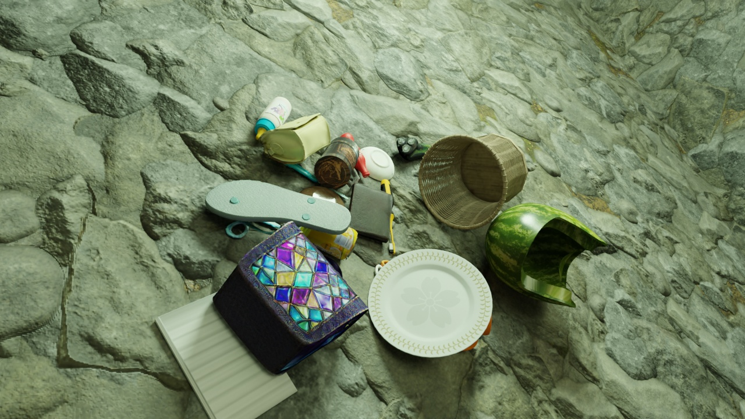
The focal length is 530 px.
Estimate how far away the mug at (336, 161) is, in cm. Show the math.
Edges: (353, 138), (321, 185)
Physical size ~ 12.6 cm
Size in pixels = sqrt((353 - 321)**2 + (185 - 138)**2) = 57 px
Distance = focal length * physical size / size in pixels = 530 * 12.6 / 57 = 117.2 cm
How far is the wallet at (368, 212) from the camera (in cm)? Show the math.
Edges: (353, 184), (387, 241)
Physical size ~ 14.5 cm
Size in pixels = sqrt((387 - 353)**2 + (241 - 184)**2) = 66 px
Distance = focal length * physical size / size in pixels = 530 * 14.5 / 66 = 116.4 cm
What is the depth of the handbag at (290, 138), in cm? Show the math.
Edges: (264, 152), (328, 124)
Physical size ~ 14.7 cm
Size in pixels = sqrt((328 - 264)**2 + (152 - 124)**2) = 70 px
Distance = focal length * physical size / size in pixels = 530 * 14.7 / 70 = 111.3 cm
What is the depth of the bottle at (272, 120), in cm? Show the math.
Edges: (287, 99), (256, 139)
Physical size ~ 11.1 cm
Size in pixels = sqrt((287 - 256)**2 + (139 - 99)**2) = 51 px
Distance = focal length * physical size / size in pixels = 530 * 11.1 / 51 = 115.4 cm
